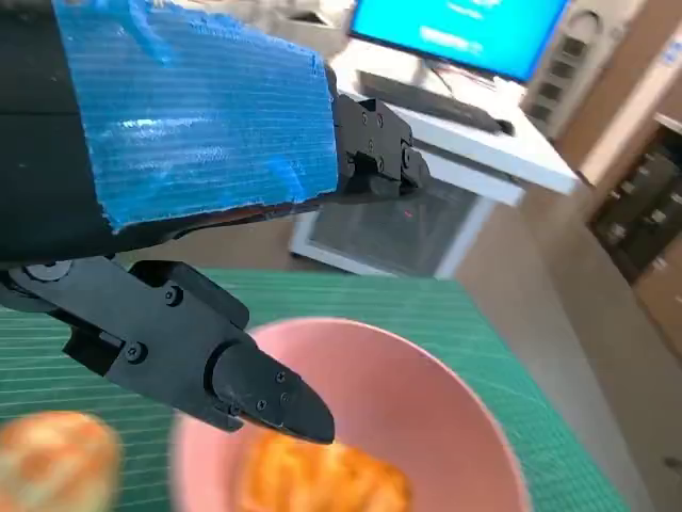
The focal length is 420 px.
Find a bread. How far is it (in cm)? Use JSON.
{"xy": [290, 475], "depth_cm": 23.2}
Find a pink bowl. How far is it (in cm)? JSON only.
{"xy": [399, 404], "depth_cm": 31.9}
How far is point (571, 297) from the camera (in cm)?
217.5
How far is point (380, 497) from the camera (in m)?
0.24
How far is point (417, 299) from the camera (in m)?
0.53
